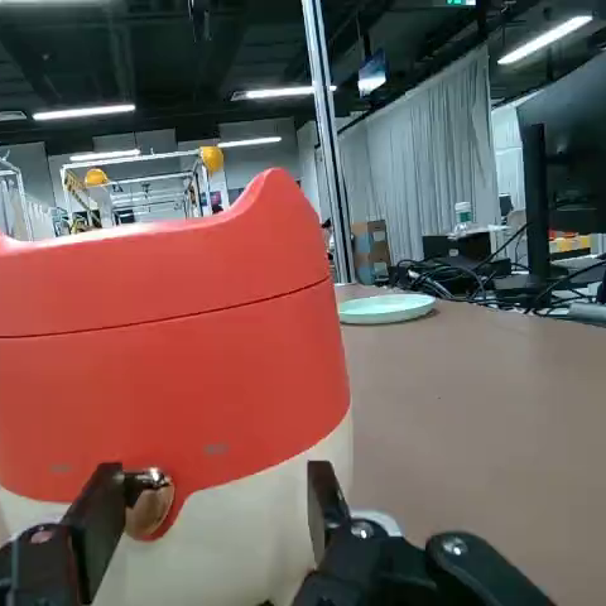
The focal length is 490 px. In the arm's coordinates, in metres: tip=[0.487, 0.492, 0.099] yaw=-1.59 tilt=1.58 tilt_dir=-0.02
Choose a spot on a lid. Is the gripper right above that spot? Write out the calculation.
Lid: pixel (259, 251)
Going straight down, the gripper lands: below the image
Gap right in the image ≈ 0.023 m
Gap up in the image ≈ 0.023 m
Image right, in the arm's axes = (cos(yaw), sin(yaw)) = (cos(-1.59), sin(-1.59)) = (-0.019, -1.000)
Image up, in the arm's axes = (-sin(yaw), cos(yaw)) = (1.000, -0.019)
Move = gap right · image right + gap up · image up = 0.023 · (-0.019, -1.000) + 0.023 · (1.000, -0.019) = (0.023, -0.023) m
New position = tip + move = (0.487, 0.492) + (0.023, -0.023) = (0.510, 0.469) m
Distance to move = √(0.023² + (-0.023)²) = 0.033 m
Lined up (within 0.02 m)? 0.033 ≥ 0.02, so no
